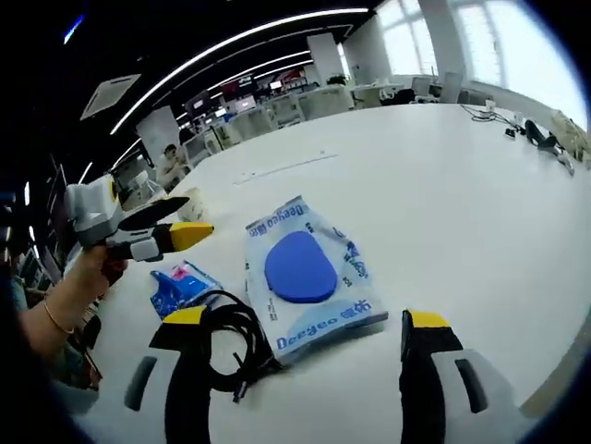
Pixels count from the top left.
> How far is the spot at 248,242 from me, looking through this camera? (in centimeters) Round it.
roughly 28 cm
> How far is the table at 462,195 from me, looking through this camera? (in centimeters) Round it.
roughly 24 cm
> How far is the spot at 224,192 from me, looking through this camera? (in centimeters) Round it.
roughly 49 cm
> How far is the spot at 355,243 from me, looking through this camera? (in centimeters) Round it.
roughly 24 cm
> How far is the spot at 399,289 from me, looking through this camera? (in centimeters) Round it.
roughly 17 cm
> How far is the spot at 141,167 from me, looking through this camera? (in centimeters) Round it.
roughly 381 cm
